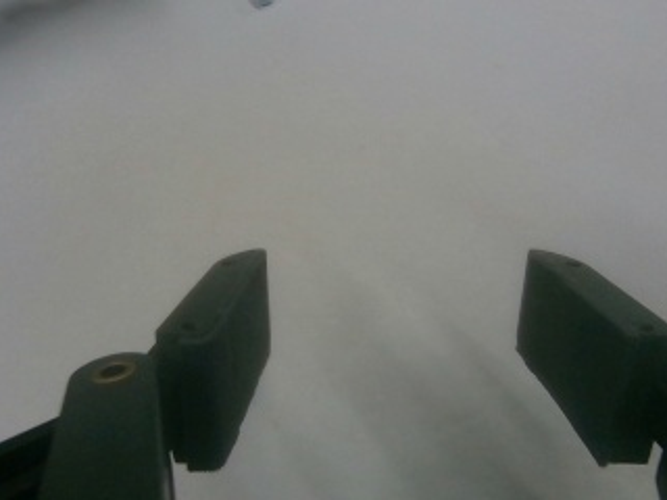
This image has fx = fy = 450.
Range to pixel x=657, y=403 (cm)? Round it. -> About 7 cm.
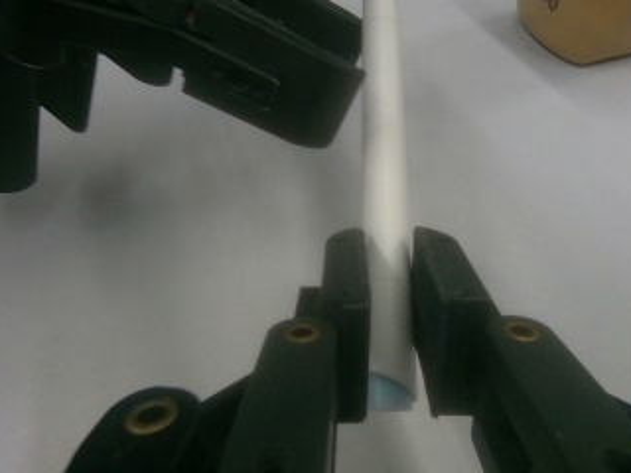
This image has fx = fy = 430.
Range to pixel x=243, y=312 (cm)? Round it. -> About 16 cm.
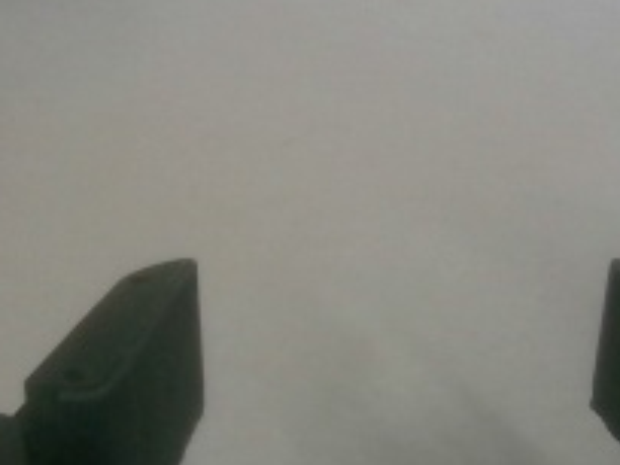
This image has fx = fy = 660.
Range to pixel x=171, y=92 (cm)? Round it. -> About 22 cm.
